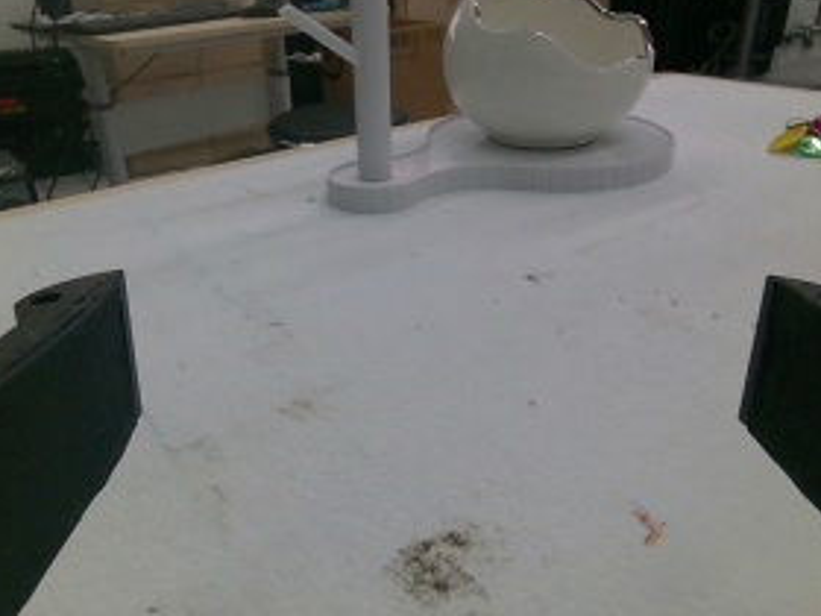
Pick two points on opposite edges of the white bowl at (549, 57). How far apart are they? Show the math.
Real span ≈ 12.6 cm
Edges: (448, 28), (631, 106)
Apparent span = √((631 − 448)² + (106 − 28)²) = 199 px
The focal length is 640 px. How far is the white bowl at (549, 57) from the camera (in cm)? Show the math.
Distance = focal length × real span / apparent span = 640 × 12.6 / 199 = 40.5 cm
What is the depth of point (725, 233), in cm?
32.3
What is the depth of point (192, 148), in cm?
209.7
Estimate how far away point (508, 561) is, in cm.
15.8
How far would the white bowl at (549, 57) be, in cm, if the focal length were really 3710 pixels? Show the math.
Distance = focal length × real span / apparent span = 3710 × 12.6 / 199 = 234.9 cm
